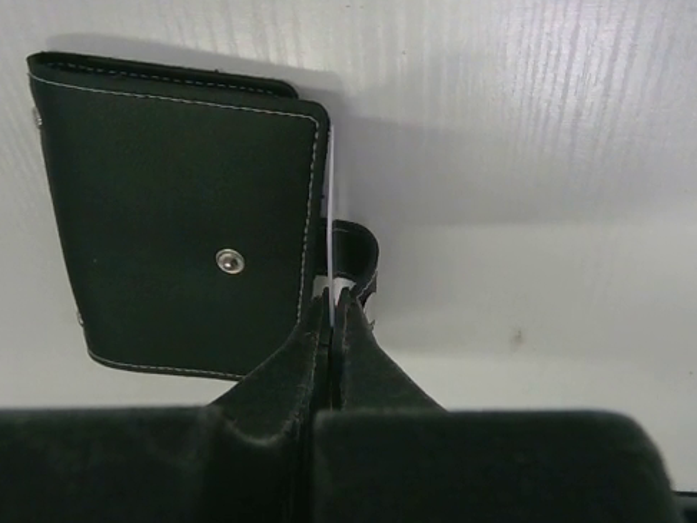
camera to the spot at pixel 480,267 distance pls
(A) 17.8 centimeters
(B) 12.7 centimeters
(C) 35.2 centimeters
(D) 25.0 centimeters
A
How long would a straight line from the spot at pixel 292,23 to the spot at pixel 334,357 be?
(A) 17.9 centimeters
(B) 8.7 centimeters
B
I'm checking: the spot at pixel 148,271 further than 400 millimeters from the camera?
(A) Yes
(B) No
B
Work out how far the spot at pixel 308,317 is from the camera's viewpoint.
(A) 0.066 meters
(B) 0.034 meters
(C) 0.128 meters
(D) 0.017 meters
C
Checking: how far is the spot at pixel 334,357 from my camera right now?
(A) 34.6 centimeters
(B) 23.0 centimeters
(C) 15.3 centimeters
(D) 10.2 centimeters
D
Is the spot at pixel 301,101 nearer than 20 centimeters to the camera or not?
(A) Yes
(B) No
A
